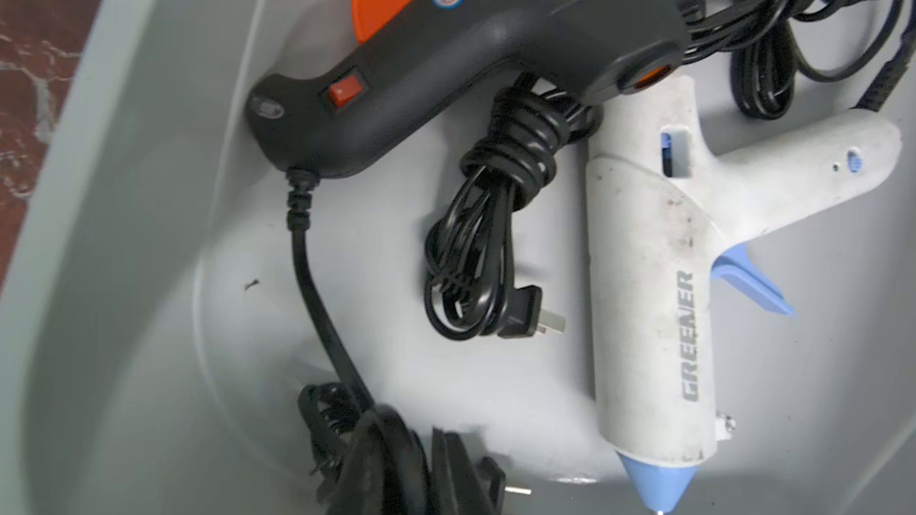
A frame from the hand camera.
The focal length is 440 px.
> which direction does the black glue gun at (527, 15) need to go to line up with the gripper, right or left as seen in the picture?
left
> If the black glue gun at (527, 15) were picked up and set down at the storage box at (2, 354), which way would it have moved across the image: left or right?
left
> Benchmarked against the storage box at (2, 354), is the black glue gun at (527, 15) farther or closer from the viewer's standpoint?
farther
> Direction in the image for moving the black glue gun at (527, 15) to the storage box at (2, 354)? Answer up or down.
down
